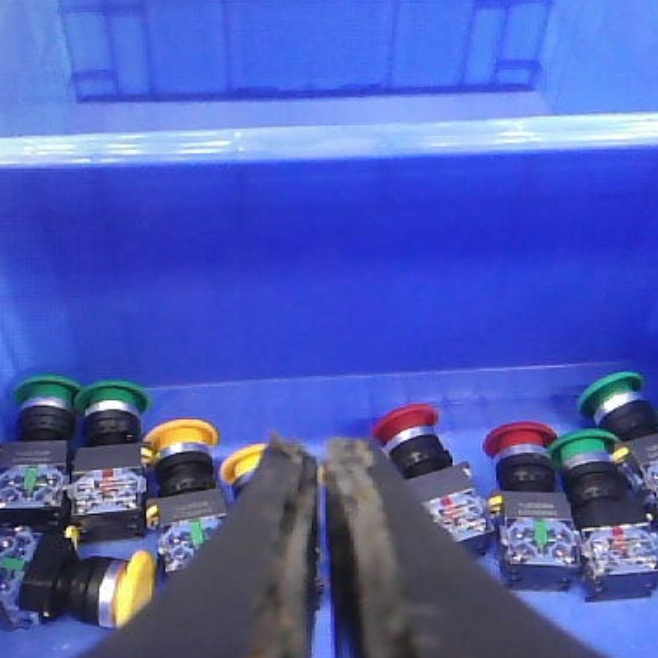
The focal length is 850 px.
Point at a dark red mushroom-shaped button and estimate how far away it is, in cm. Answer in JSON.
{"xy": [415, 415], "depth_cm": 44.6}
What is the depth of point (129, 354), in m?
0.47
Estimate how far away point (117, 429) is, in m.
0.44
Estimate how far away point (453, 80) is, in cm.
73.1
